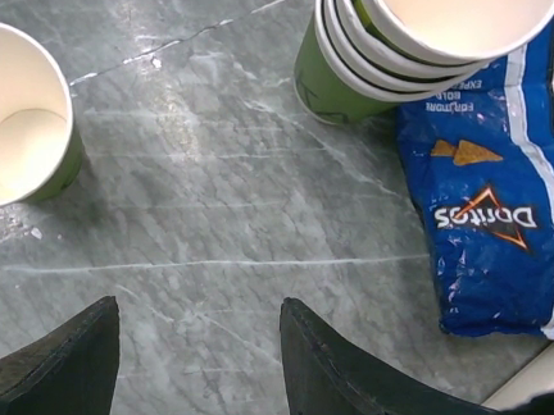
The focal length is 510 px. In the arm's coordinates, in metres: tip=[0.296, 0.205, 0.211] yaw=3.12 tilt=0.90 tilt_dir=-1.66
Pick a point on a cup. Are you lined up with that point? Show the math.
Cup: at (452, 3)
Going straight down, the gripper lands at: (188, 281)
Offset right in the image ≈ 0.103 m
Offset up in the image ≈ 0.116 m
Image right, in the arm's axes = (cos(yaw), sin(yaw)) = (cos(3.12), sin(3.12)) = (-1.000, 0.022)
Image up, in the arm's axes = (-sin(yaw), cos(yaw)) = (-0.022, -1.000)
Move = offset right · image right + offset up · image up = 0.103 · (-1.000, 0.022) + 0.116 · (-0.022, -1.000) = (-0.106, -0.114) m
Goal = tip + move = (0.296, 0.205) + (-0.106, -0.114) = (0.190, 0.091) m
Distance to move = √((-0.106)² + (-0.114)²) = 0.156 m
Lined up (within 0.02 m)? 0.156 ≥ 0.02, so no
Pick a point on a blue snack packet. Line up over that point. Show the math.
Blue snack packet: at (511, 153)
Going straight down, the gripper lands at: (188, 281)
Offset right in the image ≈ 0.210 m
Offset up in the image ≈ 0.084 m
Image right, in the arm's axes = (cos(yaw), sin(yaw)) = (cos(3.12), sin(3.12)) = (-1.000, 0.022)
Image up, in the arm's axes = (-sin(yaw), cos(yaw)) = (-0.022, -1.000)
Move = offset right · image right + offset up · image up = 0.210 · (-1.000, 0.022) + 0.084 · (-0.022, -1.000) = (-0.212, -0.079) m
Goal = tip + move = (0.296, 0.205) + (-0.212, -0.079) = (0.084, 0.126) m
Distance to move = √((-0.212)² + (-0.079)²) = 0.226 m
Lined up to begin with (within 0.02 m)? 0.226 ≥ 0.02, so no
